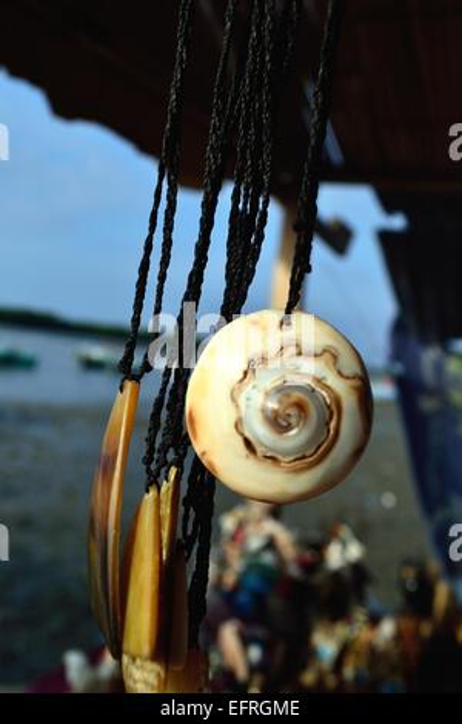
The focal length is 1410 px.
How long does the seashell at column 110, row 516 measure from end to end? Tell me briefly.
That's around 5.9 cm.
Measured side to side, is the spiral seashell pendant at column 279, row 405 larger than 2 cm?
yes
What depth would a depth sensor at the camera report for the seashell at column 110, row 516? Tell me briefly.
The seashell at column 110, row 516 sits about 30.0 cm away.
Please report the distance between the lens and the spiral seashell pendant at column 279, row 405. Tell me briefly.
Roughly 28.5 cm from the viewpoint.
